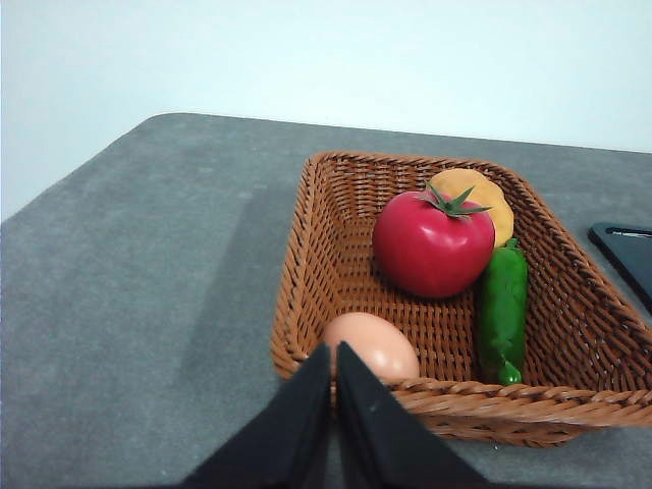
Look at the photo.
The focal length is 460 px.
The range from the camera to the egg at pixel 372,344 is 23.8 cm.
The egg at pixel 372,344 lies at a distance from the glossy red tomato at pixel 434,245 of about 8.9 cm.
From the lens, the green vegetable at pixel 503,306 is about 29.5 cm away.
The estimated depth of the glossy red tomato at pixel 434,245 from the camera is 29.5 cm.
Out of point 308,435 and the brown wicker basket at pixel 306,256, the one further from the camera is the brown wicker basket at pixel 306,256.
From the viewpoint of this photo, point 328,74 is 66.3 cm away.
